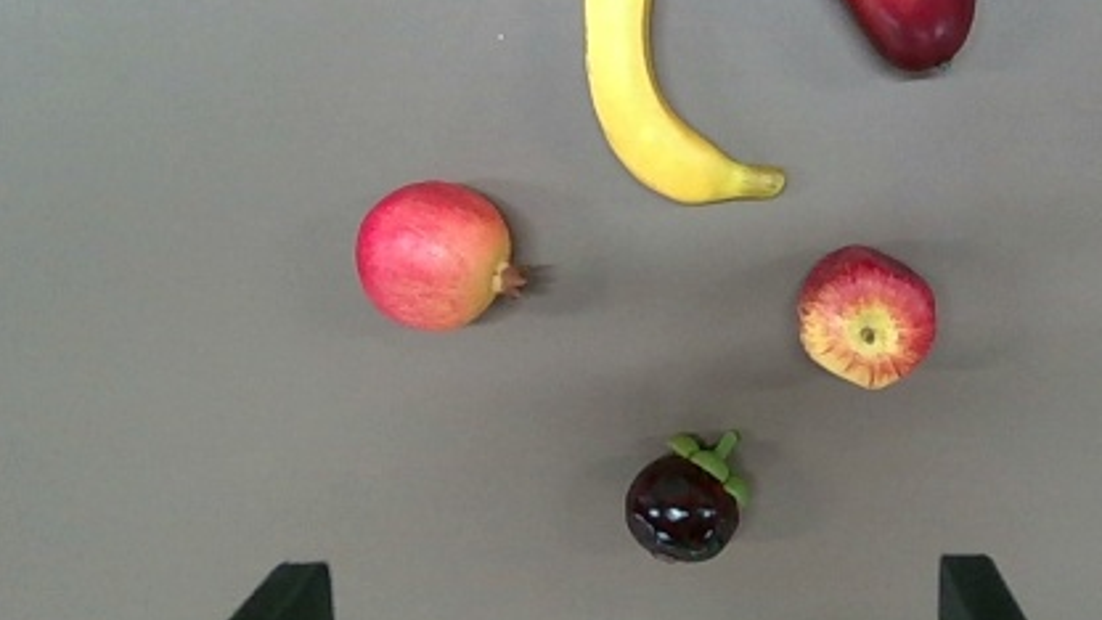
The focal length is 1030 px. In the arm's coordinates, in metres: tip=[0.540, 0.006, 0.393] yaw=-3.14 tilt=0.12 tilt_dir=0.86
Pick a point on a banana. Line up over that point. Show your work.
Banana: pixel (637, 54)
Where the gripper would land: (743, 184)
Offset right in the image ≈ -0.054 m
Offset up in the image ≈ 0.069 m
Image right, in the arm's axes = (cos(yaw), sin(yaw)) = (cos(-3.14), sin(-3.14)) = (-1.000, -0.002)
Image up, in the arm's axes = (-sin(yaw), cos(yaw)) = (0.002, -1.000)
Move = offset right × image right + offset up × image up = -0.054 × (-1.000, -0.002) + 0.069 × (0.002, -1.000) = (0.054, -0.069) m
New position = tip + move = (0.540, 0.006) + (0.054, -0.069) = (0.594, -0.063) m
Distance to move = √(0.054² + (-0.069)²) = 0.088 m
Lined up before the move (within 0.02 m)? 0.088 ≥ 0.02, so no
